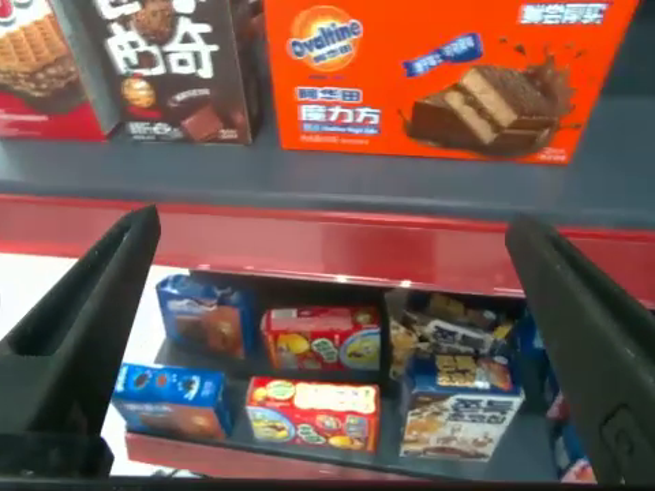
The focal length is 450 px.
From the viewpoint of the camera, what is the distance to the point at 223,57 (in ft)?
0.801

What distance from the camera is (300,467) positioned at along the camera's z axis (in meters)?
0.528

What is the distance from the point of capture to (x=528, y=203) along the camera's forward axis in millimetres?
241

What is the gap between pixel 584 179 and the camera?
25.4cm

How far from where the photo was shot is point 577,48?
0.221 metres

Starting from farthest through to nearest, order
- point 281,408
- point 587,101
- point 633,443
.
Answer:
point 281,408 > point 587,101 > point 633,443

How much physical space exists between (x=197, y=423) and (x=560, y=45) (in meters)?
0.499

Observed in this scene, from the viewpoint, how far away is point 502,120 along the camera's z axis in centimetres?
25.2

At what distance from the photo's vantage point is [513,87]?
23.9 centimetres

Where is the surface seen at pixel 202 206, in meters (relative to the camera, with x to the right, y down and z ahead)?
(-0.072, -0.022, 0.254)

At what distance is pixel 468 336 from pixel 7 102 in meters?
0.466

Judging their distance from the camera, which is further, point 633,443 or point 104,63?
point 104,63

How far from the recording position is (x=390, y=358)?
59.1cm

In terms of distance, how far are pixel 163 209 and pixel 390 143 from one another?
141 millimetres

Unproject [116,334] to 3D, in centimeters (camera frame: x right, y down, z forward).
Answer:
(-4.7, 2.0, 9.7)

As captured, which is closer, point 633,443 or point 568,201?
point 633,443

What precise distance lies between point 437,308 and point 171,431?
0.353 metres

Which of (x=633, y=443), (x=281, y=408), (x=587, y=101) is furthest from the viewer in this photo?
(x=281, y=408)

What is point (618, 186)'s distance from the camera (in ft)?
0.813

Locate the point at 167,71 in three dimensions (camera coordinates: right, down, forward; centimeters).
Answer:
(-9.3, -10.1, 25.5)

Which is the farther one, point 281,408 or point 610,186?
point 281,408

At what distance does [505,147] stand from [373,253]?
0.321 ft

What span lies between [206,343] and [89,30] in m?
0.458
